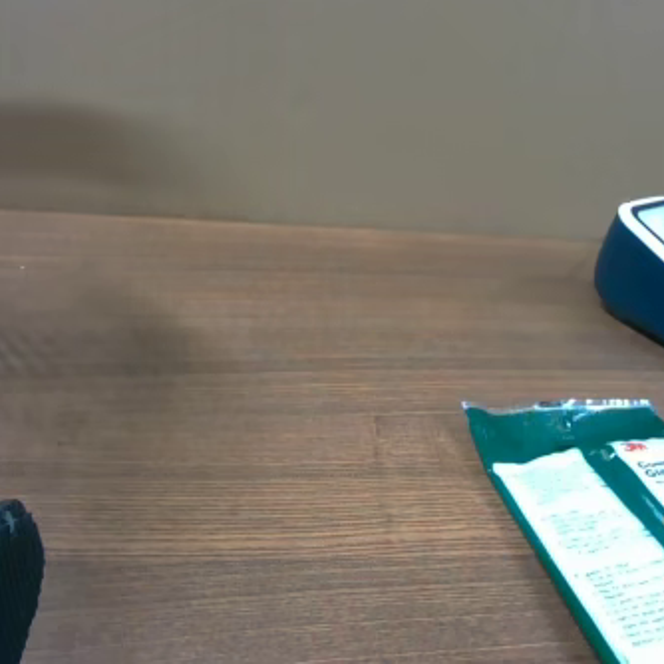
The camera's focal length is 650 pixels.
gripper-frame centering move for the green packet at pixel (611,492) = 120 mm right and 157 mm down
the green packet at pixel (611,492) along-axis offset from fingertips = 184 mm
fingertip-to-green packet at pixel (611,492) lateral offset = 120 mm right
